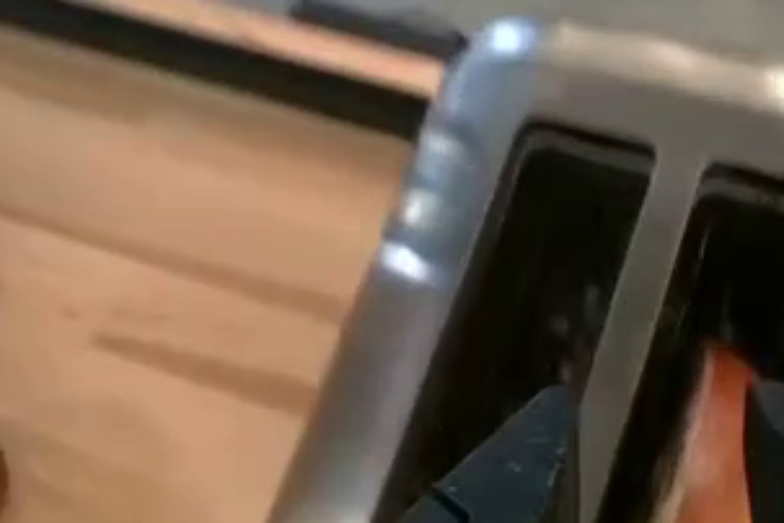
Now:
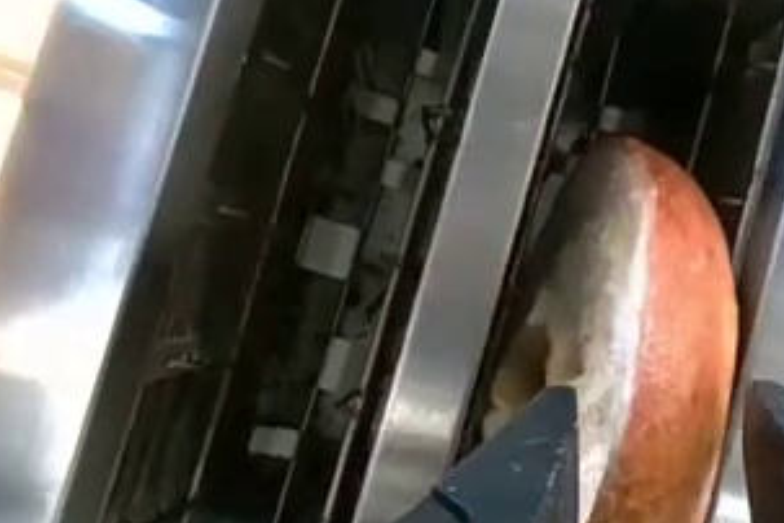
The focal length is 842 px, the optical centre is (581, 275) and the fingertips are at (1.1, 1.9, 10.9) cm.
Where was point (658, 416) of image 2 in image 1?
[700, 509]
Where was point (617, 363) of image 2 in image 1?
[688, 483]
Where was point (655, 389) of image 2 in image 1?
[698, 489]
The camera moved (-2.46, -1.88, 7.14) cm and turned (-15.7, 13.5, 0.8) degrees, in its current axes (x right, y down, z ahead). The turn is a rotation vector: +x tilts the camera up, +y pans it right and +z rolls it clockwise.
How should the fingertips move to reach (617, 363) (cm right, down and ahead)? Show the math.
Same point in image 1: (688, 483)
Lens distortion: small
Corrected for the turn = (688, 483) rotated by (15.7, -13.5, -0.8) degrees = (488, 247)
Parallax in x = 488 - 617 = -129 px
Pixels from centre = 488 - 581 = -93 px
Depth = (focal length * move right - pixels from centre * move ahead) / parallax = (842 * (-2.46) - (-93) * 7.14) / (-129) = (-2071.32 - (-664.02)) / (-129) = -1407.3 / (-129) = 10.9 cm
Right of the camera = (x - centre x) * depth / focal length = (617 - 581) * 10.9 / 842 = 0.5 cm
Down from the camera = (y - centre y) * depth / focal length = (363 - 275) * 10.9 / 842 = 1.1 cm
Offset = (right, down, depth) - fingertips = (0.5, 1.1, 10.9) - (1.1, 1.9, 10.9) = (-0.6, -0.8, 0.0) cm
Would the fingertips close on that exact spot? yes
